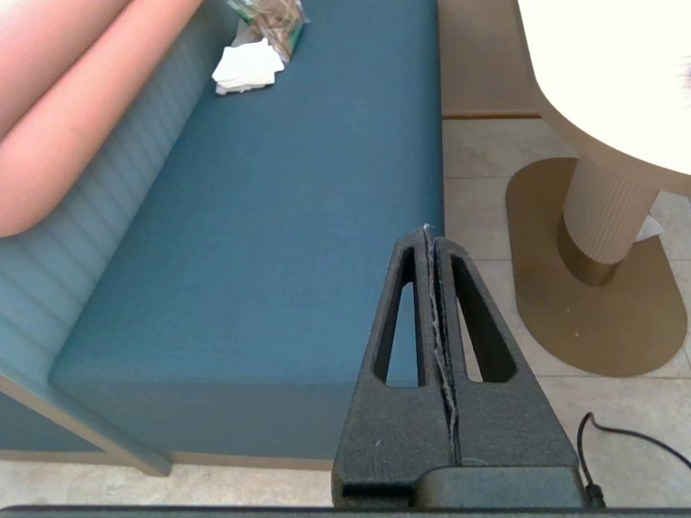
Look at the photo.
depth reading for the surface at (181, 241)	767 mm
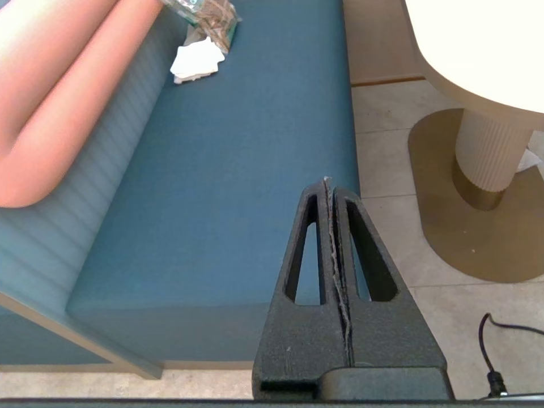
depth reading for the blue bench seat at (224, 186)	758 mm
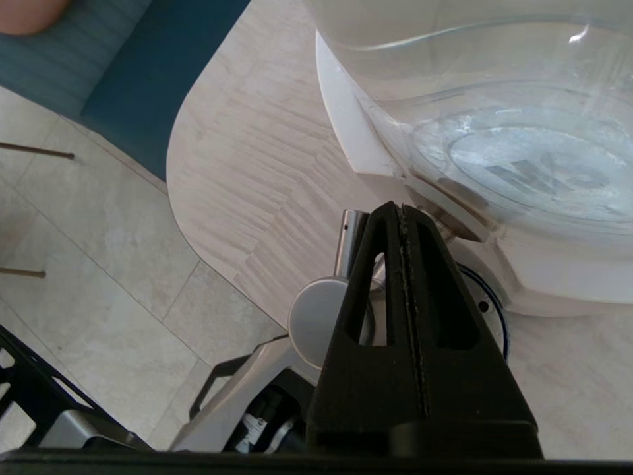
depth reading for the surface at (78, 373)	1501 mm
